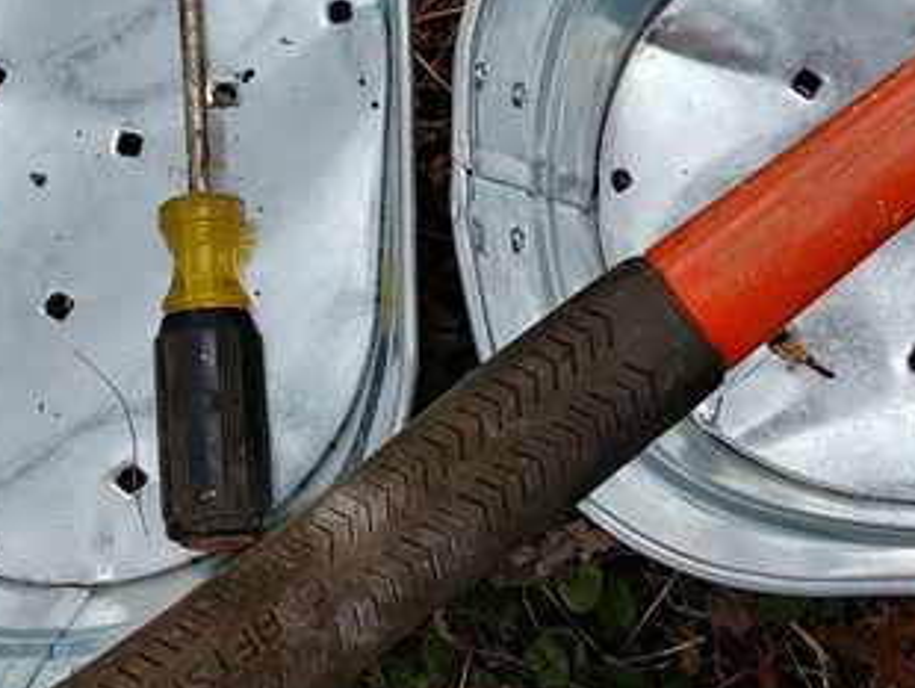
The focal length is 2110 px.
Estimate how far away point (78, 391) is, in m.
0.433
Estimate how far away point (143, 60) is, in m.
0.444
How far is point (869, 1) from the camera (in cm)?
44.9
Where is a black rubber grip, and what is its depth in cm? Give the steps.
Pixel: (211, 426)
Opposite edges: (205, 308), (216, 547)
Apparent size = sqrt((216 - 205)**2 + (547 - 308)**2) = 239 px
Real size ~ 4.4 cm
Depth = focal length * real size / apparent size = 2110 * 4.4 / 239 = 38.8 cm
